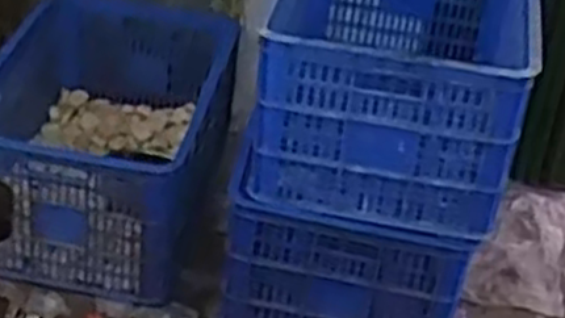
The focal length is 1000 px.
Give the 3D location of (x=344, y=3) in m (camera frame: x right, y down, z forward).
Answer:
(0.127, -0.317, 2.030)

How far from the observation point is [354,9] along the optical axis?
6.681 feet

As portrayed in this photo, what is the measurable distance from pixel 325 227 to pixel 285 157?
0.448ft

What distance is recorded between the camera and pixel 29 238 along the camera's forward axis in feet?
5.797

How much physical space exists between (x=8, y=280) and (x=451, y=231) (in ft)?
2.618

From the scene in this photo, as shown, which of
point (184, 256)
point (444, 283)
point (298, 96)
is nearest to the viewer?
point (298, 96)

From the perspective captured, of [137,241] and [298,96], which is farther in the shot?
[137,241]

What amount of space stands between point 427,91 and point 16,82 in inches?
35.51

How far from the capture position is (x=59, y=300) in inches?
68.55

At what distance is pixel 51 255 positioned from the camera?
1787 millimetres

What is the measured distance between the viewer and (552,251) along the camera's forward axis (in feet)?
6.846

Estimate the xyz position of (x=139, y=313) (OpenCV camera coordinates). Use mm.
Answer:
(-251, 272, 1769)

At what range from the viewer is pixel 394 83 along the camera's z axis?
1.484 m

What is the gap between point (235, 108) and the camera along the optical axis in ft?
7.087

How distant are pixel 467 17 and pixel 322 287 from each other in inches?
28.35

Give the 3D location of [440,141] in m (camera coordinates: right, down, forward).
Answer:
(0.242, -0.027, 1.532)

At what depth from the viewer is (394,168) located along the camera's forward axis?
1.565 meters

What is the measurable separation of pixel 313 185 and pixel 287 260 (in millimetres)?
141

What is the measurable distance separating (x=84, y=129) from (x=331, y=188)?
755mm

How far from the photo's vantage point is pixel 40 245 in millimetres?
1773

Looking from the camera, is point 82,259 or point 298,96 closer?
point 298,96

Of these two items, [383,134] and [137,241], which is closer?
[383,134]

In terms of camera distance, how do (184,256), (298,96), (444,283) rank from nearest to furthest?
(298,96)
(444,283)
(184,256)
